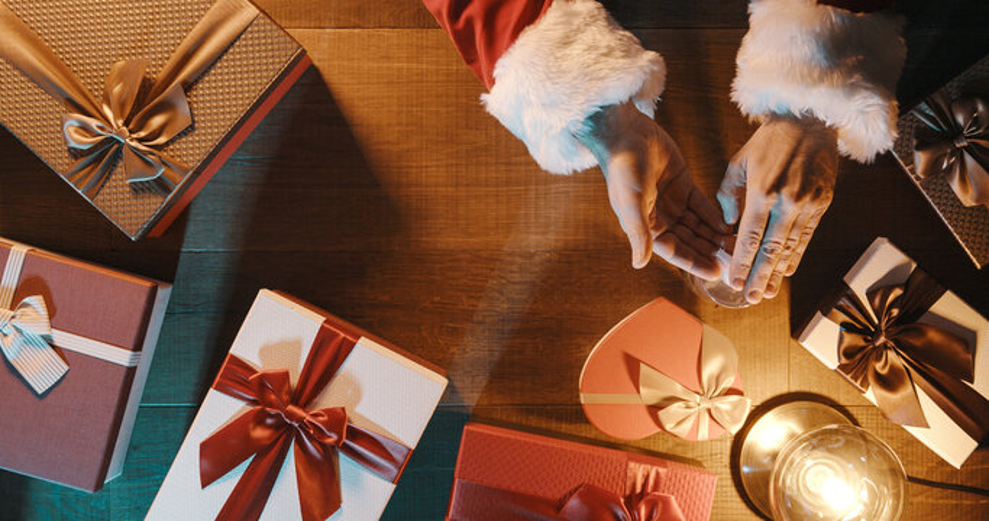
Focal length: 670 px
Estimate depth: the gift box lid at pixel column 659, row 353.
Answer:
It's about 67.1 cm away.
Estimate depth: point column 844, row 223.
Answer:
It's about 70.7 cm away.
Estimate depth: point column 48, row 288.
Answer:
It's about 63.5 cm away.
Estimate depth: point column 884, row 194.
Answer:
It's about 70.8 cm away.
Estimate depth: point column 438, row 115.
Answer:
It's about 70.9 cm away.
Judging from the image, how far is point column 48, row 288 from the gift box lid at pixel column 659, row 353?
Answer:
About 59.0 cm apart.
